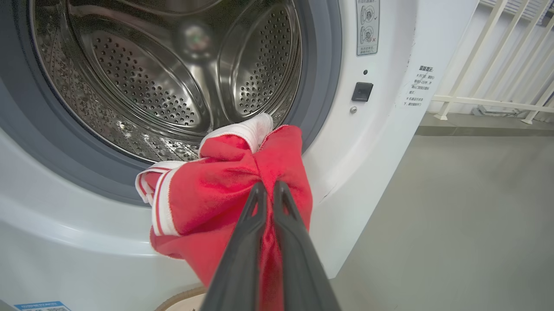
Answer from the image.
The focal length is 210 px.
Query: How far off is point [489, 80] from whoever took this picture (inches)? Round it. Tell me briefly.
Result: From where the picture was taken, point [489, 80] is about 58 inches away.
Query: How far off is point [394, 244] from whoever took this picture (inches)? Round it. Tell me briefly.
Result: From where the picture was taken, point [394, 244] is about 27 inches away.
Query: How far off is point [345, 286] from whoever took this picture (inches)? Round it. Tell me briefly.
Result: From where the picture was taken, point [345, 286] is about 21 inches away.
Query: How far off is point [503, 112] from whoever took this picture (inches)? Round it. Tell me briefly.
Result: From where the picture was taken, point [503, 112] is about 66 inches away.
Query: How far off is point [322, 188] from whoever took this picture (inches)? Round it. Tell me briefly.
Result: From where the picture was taken, point [322, 188] is about 12 inches away.
